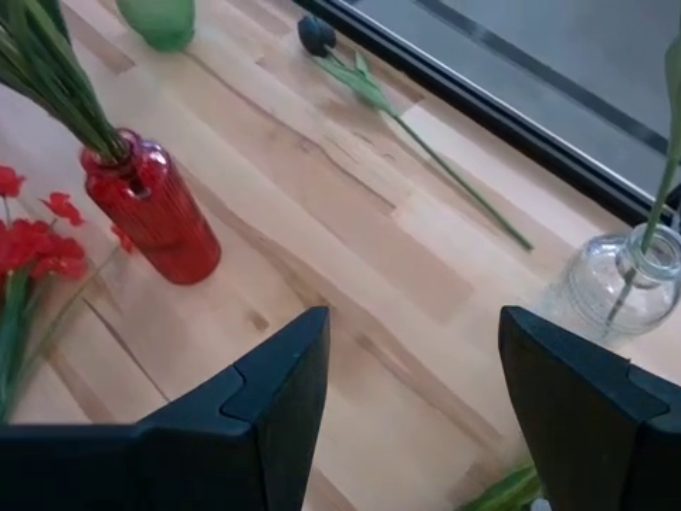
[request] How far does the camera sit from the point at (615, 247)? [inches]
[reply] 10.3 in
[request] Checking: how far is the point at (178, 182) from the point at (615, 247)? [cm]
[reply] 27.4 cm
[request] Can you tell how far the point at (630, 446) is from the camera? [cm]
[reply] 5.9 cm
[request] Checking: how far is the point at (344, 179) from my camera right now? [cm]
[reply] 41.4 cm
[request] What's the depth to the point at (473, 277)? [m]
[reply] 0.362 m
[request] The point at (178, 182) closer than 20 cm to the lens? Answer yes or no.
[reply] no
